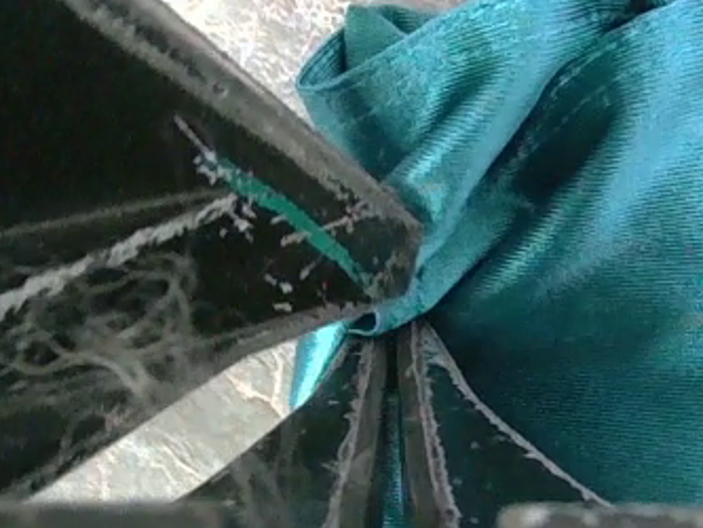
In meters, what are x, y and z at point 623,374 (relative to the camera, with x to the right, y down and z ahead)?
(0.042, 0.017, 0.139)

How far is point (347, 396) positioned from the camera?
0.110 meters

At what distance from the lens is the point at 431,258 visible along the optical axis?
147 mm

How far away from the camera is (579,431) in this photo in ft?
0.469

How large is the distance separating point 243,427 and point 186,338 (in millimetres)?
73

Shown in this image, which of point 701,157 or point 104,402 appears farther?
point 701,157

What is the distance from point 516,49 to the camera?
139mm

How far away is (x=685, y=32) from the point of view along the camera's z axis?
13.1cm

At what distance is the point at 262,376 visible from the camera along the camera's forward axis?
0.175 metres

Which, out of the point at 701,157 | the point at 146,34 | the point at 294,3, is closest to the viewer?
the point at 146,34

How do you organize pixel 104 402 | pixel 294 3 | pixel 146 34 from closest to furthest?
1. pixel 146 34
2. pixel 104 402
3. pixel 294 3

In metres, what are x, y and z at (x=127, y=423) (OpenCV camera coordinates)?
(-0.025, 0.018, 0.104)

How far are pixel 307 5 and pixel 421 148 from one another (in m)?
0.047

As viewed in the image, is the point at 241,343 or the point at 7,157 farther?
the point at 241,343

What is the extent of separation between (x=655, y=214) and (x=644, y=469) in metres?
0.039

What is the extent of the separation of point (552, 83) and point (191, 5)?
0.083m

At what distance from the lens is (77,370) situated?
99 millimetres

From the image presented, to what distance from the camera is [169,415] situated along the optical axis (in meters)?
0.185

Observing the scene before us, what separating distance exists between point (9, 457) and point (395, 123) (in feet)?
0.255

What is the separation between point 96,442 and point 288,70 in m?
0.094

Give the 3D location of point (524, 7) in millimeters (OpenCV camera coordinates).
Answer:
(26, -39, 136)

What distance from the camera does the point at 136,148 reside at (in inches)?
3.58

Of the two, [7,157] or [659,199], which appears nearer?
[7,157]
